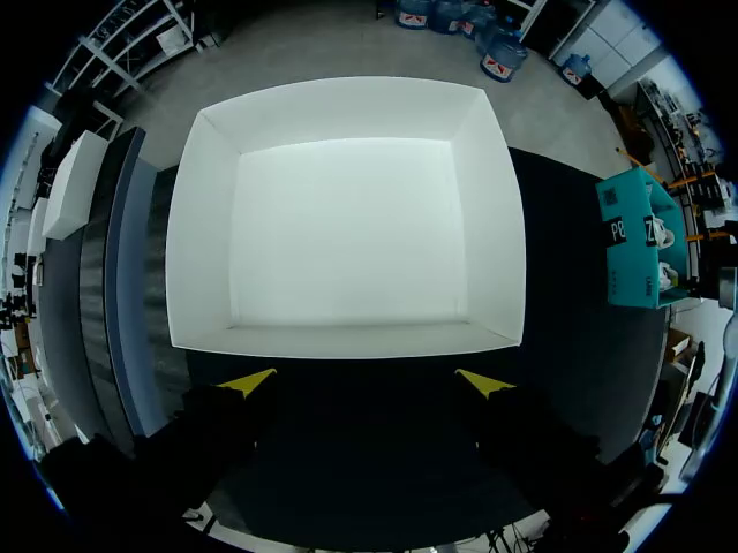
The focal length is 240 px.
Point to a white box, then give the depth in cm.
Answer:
(208,230), 28.2 cm

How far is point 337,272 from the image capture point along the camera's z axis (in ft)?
1.133

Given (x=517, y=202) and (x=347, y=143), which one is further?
(x=347, y=143)

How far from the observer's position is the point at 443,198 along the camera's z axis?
1.136 ft

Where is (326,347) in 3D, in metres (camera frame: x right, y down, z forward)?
(-0.040, 0.065, 0.238)

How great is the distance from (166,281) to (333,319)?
23.1 centimetres

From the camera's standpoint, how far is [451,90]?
220 mm

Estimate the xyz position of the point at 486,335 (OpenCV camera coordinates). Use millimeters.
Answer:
(137, 61, 253)

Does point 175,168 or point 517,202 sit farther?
point 175,168

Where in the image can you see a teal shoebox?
(632,248)

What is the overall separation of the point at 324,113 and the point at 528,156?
382mm

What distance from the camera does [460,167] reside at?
328mm

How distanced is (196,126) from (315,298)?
30.5 centimetres

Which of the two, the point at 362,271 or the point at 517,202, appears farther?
the point at 362,271

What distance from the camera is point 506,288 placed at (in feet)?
0.774

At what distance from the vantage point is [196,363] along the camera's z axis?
0.346 meters

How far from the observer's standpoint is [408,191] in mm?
346

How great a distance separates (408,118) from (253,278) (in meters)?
0.334

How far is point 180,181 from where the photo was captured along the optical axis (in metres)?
0.209
